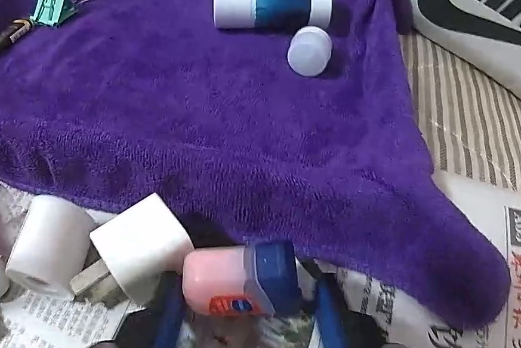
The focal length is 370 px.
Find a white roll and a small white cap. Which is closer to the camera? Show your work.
White roll: pixel (49, 245), depth ≈ 11.3 cm
Small white cap: pixel (309, 52), depth ≈ 18.8 cm
Depths: 11.3 < 18.8
Closer: white roll
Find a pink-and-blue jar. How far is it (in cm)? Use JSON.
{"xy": [237, 281], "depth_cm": 10.3}
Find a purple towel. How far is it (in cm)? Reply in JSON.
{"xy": [184, 116], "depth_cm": 18.0}
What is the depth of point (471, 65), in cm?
23.3
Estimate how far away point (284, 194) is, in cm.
11.8
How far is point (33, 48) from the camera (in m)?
0.23
